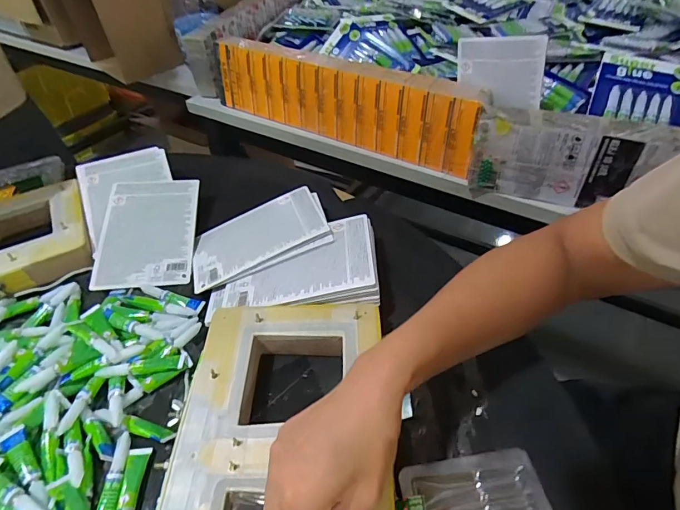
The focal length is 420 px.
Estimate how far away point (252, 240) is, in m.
0.517
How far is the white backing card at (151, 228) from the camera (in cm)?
54.4
